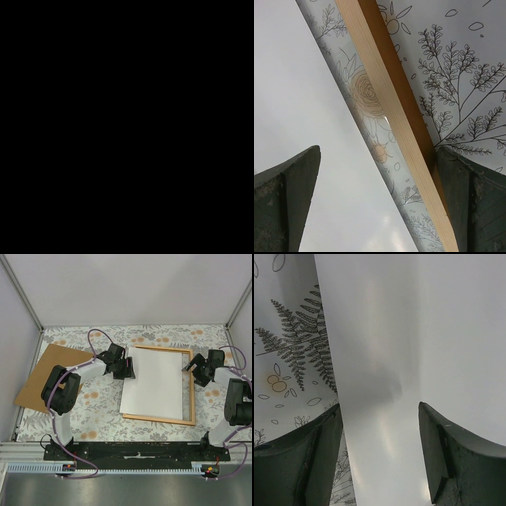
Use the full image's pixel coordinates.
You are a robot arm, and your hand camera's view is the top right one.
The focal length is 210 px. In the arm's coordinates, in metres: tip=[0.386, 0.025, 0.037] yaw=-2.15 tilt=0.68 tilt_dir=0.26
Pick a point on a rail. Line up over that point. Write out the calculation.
Rail: pixel (386, 99)
Going straight down, the gripper lands at: (393, 136)
Gap right in the picture ≈ 0.005 m (measured in the arm's xy plane; from this camera angle, the point appears left of the landing spot)
Gap up in the picture ≈ 0.038 m
Picture right, in the arm's axes = (cos(yaw), sin(yaw)) = (cos(-2.15), sin(-2.15)) = (-0.547, -0.837)
Picture up, in the arm's axes = (-sin(yaw), cos(yaw)) = (0.837, -0.547)
Move = gap right × picture right + gap up × picture up = 0.005 × (-0.547, -0.837) + 0.038 × (0.837, -0.547) = (0.029, -0.025) m
Goal = tip + move = (0.386, 0.025) + (0.029, -0.025) = (0.415, 0.000) m
Length of the move = √(0.029² + (-0.025)²) = 0.038 m
Lined up to begin with (within 0.02 m)? 0.038 ≥ 0.02, so no
